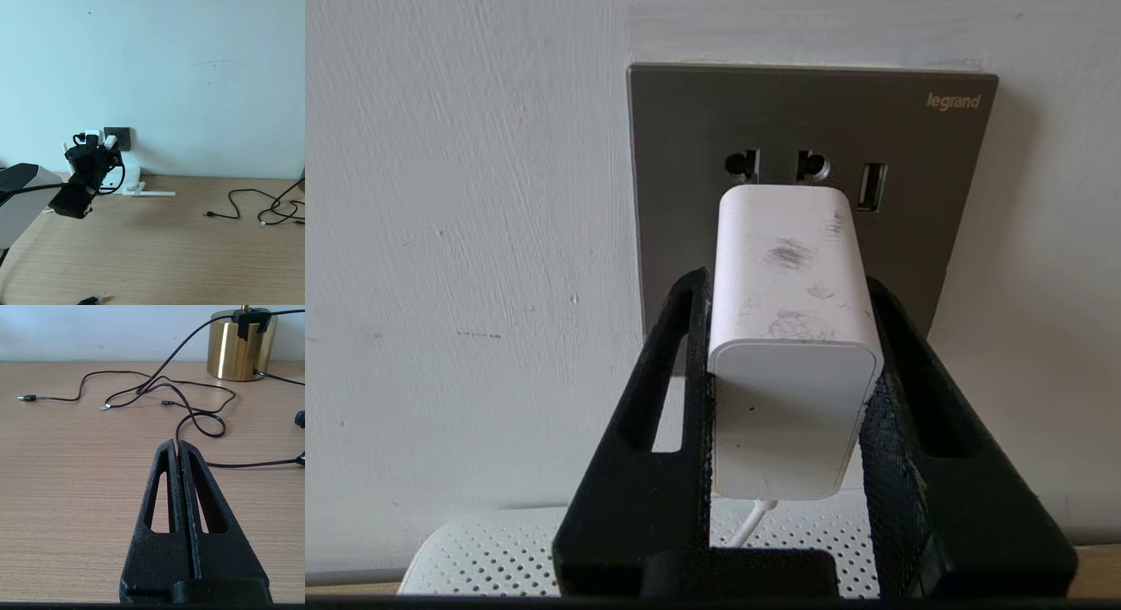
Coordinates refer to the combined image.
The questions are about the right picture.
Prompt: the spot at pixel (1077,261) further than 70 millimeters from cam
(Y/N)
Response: Y

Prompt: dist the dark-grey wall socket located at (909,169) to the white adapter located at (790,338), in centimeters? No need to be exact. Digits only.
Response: 7

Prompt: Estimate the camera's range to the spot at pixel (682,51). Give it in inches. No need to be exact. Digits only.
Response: 5

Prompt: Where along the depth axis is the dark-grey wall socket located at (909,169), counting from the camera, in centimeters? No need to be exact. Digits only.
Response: 14

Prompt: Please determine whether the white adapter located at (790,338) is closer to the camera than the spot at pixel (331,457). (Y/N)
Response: Y

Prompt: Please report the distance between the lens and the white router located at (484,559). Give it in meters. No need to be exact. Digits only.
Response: 0.20

